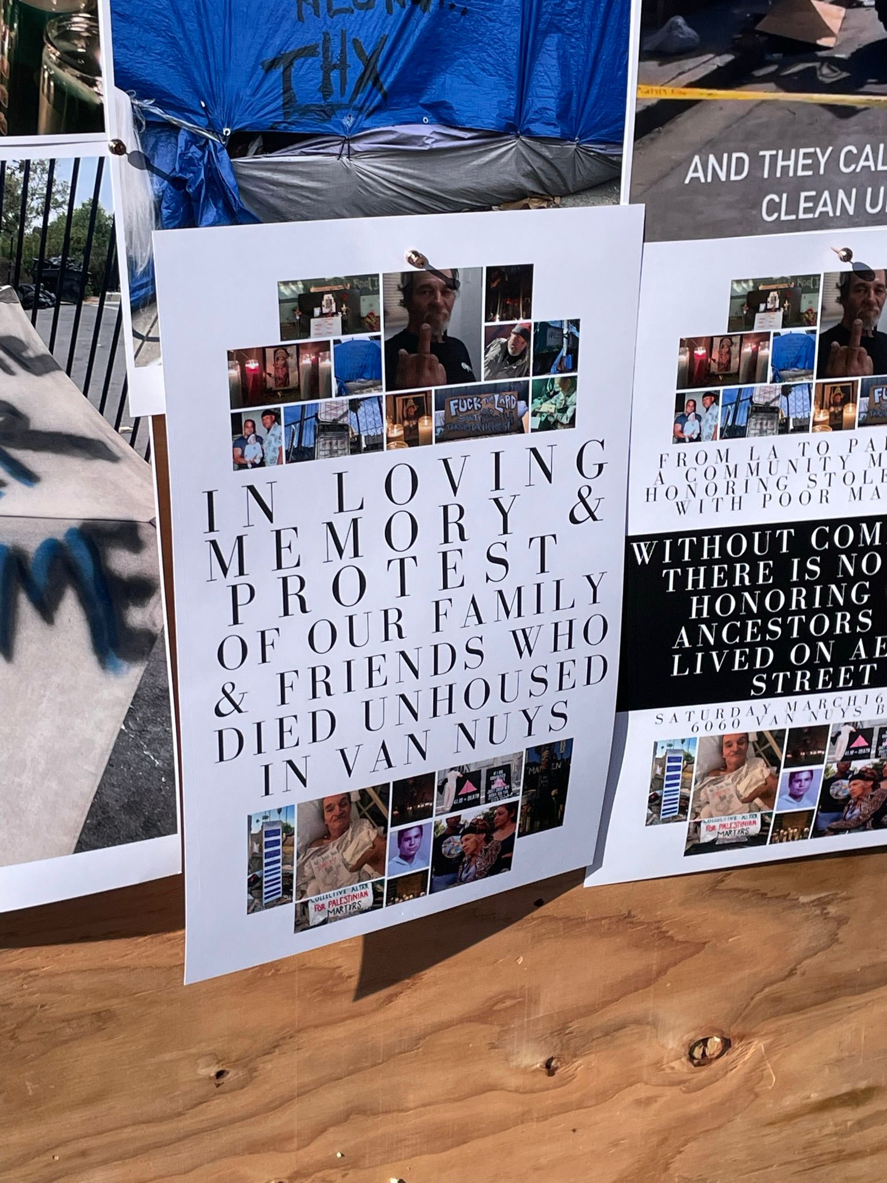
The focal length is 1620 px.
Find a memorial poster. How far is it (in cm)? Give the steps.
Pixel: (391, 562)
Opposite edges: (350, 934), (433, 219)
Size in the image = sqrt((433 - 350)^2 + (934 - 219)^2) = 720 px
True size ≈ 43.0 cm
Distance = focal length * true size / size in the image = 1620 * 43.0 / 720 = 96.8 cm
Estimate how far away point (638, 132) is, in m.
0.939
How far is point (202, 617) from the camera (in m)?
0.932
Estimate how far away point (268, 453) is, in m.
0.913
